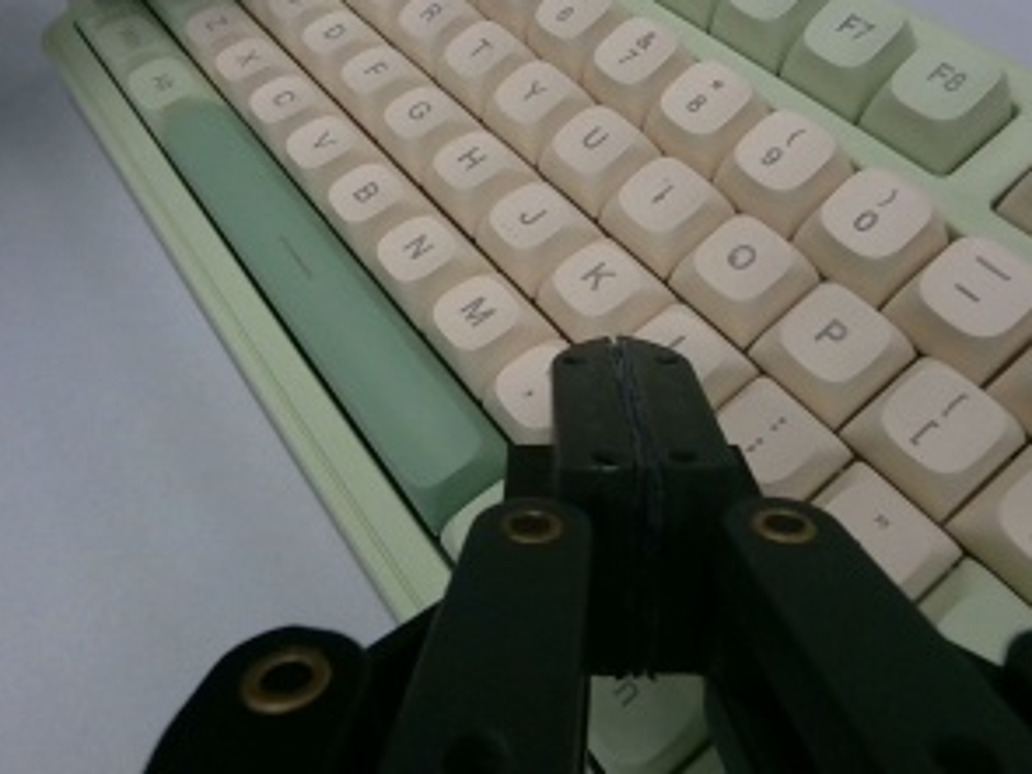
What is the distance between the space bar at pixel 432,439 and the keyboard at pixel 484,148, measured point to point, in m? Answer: 0.059 m
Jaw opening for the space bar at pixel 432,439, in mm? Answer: 18 mm
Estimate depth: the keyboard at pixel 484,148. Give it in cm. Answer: 14.6 cm
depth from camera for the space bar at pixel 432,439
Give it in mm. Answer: 120 mm
